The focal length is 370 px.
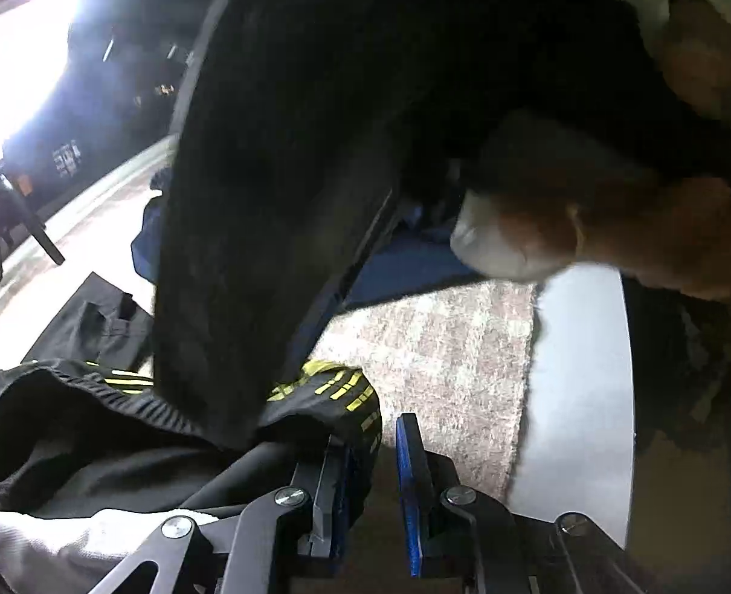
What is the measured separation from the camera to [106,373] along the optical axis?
0.746ft

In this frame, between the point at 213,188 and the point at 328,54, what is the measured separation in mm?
23

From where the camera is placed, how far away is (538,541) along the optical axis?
0.209 feet

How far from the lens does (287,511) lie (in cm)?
7.4

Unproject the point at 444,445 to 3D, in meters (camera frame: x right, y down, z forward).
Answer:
(0.042, 0.079, 0.186)

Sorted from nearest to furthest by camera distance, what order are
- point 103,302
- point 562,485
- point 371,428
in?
point 371,428 < point 562,485 < point 103,302

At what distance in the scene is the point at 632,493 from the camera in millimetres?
148

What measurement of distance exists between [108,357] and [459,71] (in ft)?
1.007

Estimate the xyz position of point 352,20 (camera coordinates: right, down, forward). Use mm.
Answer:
(-2, -32, 34)

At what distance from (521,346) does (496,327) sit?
2.2 centimetres

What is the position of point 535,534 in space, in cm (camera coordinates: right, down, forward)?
(3.9, 5.4, 6.6)

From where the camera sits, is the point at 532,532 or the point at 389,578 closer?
the point at 532,532

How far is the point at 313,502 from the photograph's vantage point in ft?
0.264

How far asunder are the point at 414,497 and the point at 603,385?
18.4 centimetres

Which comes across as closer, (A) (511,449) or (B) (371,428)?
(B) (371,428)

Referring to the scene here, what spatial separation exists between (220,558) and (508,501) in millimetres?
150

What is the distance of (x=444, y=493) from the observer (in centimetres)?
8.2

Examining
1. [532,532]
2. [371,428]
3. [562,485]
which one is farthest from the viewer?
[562,485]

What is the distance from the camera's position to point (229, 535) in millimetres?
69

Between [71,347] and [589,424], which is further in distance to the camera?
[71,347]

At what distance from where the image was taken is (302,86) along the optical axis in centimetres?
3.9

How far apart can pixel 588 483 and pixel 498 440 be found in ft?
0.197

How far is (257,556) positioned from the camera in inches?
2.31
